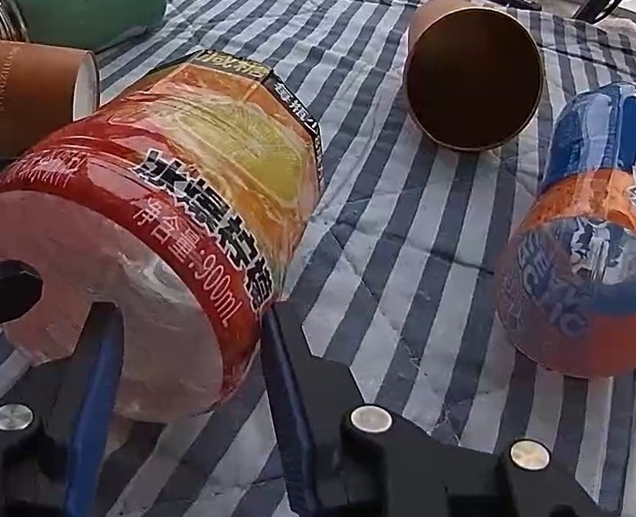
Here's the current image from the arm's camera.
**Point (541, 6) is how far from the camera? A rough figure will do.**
18 inches

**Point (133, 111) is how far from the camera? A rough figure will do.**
5 inches

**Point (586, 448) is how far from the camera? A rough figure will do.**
6 inches

